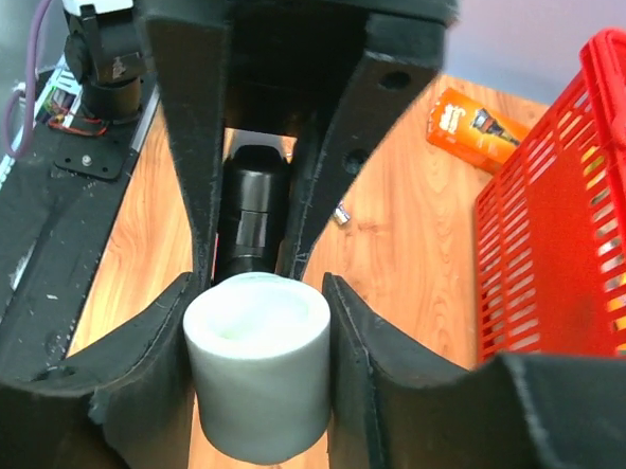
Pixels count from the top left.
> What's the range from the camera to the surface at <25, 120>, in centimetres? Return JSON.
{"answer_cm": 45.1}
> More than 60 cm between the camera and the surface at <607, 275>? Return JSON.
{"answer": false}
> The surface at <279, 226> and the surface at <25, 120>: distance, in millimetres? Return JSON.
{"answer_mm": 420}
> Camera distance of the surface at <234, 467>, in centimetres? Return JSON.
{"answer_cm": 38.7}
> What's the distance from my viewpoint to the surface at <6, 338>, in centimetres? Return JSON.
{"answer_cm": 36.8}
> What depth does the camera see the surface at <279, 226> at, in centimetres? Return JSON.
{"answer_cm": 17.5}
